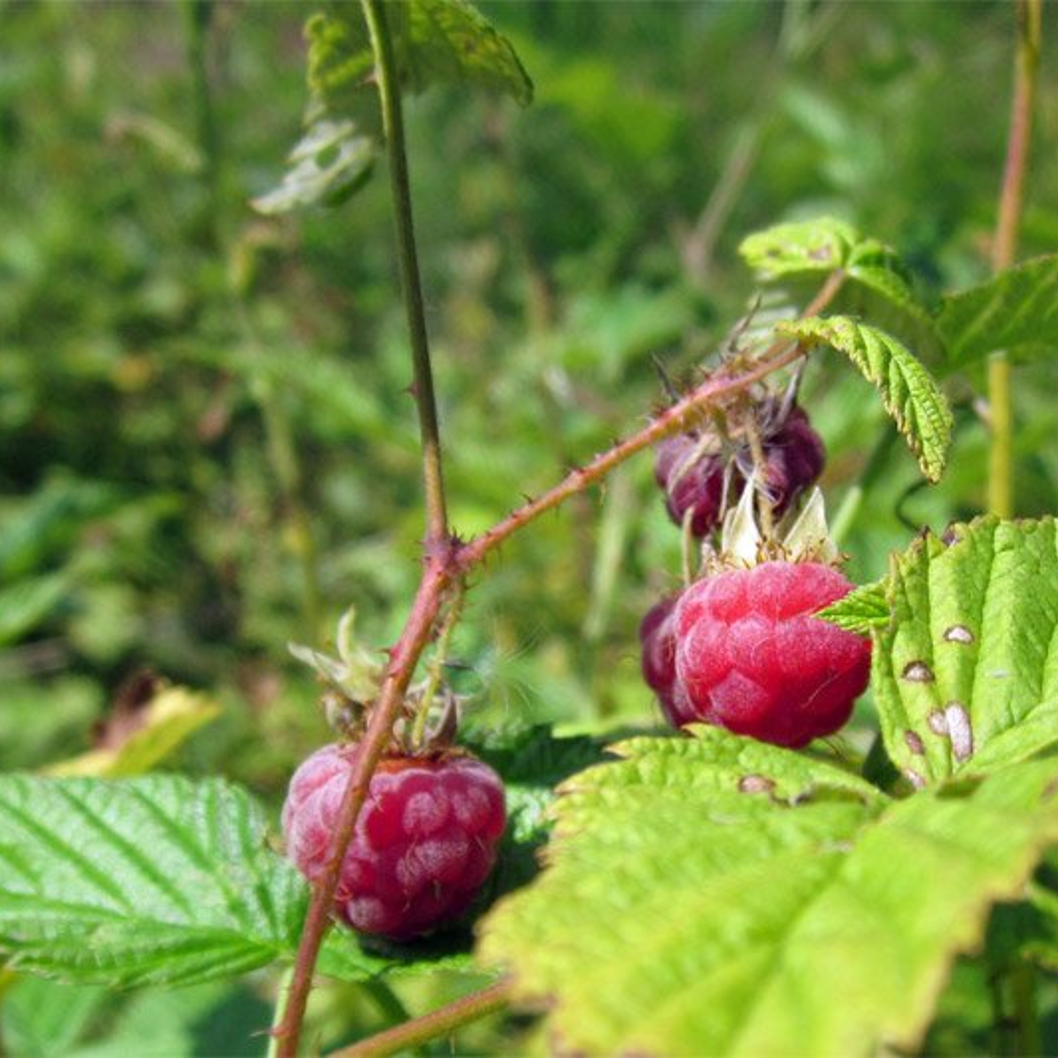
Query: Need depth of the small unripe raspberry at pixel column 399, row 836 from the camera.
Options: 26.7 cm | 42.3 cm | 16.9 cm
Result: 16.9 cm
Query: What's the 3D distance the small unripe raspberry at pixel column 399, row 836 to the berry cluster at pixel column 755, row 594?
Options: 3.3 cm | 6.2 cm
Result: 3.3 cm
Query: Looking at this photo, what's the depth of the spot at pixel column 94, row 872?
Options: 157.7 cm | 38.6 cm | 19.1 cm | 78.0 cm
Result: 19.1 cm
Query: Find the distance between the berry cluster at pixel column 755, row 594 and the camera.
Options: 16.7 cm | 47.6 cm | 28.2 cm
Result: 16.7 cm
